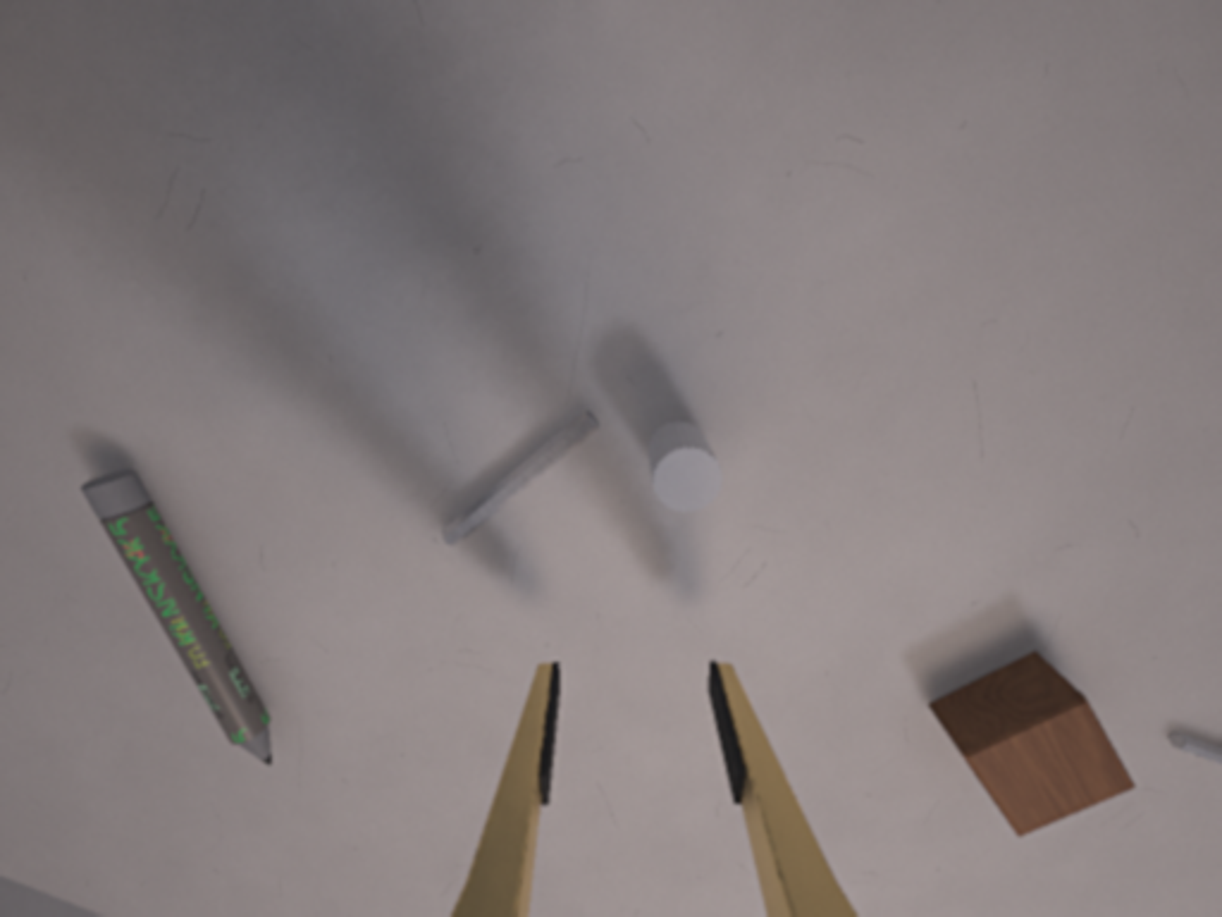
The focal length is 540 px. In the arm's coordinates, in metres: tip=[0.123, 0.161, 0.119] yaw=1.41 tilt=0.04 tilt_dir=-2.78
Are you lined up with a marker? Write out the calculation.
Marker: pixel (180, 607)
Spot straight below the gripper: (632, 625)
Error right in the picture ≈ -0.133 m
Error up in the picture ≈ 0.012 m
Picture right, in the arm's axes = (cos(yaw), sin(yaw)) = (cos(1.41), sin(1.41)) = (0.160, 0.987)
Picture up, in the arm's axes = (-sin(yaw), cos(yaw)) = (-0.987, 0.160)
Move = error right × picture right + error up × picture up = -0.133 × (0.160, 0.987) + 0.012 × (-0.987, 0.160) = (-0.033, -0.129) m
Goal = tip + move = (0.123, 0.161) + (-0.033, -0.129) = (0.090, 0.032) m
Distance to move = √((-0.033)² + (-0.129)²) = 0.133 m
Lined up (within 0.02 m)? 0.133 ≥ 0.02, so no
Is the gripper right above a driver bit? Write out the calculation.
Driver bit: pixel (521, 478)
Spot straight below the gripper: (632, 625)
Error right in the picture ≈ -0.032 m
Error up in the picture ≈ 0.052 m
Picture right, in the arm's axes = (cos(yaw), sin(yaw)) = (cos(1.41), sin(1.41)) = (0.160, 0.987)
Picture up, in the arm's axes = (-sin(yaw), cos(yaw)) = (-0.987, 0.160)
Move = error right × picture right + error up × picture up = -0.032 × (0.160, 0.987) + 0.052 × (-0.987, 0.160) = (-0.056, -0.023) m
Goal = tip + move = (0.123, 0.161) + (-0.056, -0.023) = (0.067, 0.138) m
Distance to move = √((-0.056)² + (-0.023)²) = 0.061 m
Lined up (within 0.02 m)? 0.061 ≥ 0.02, so no
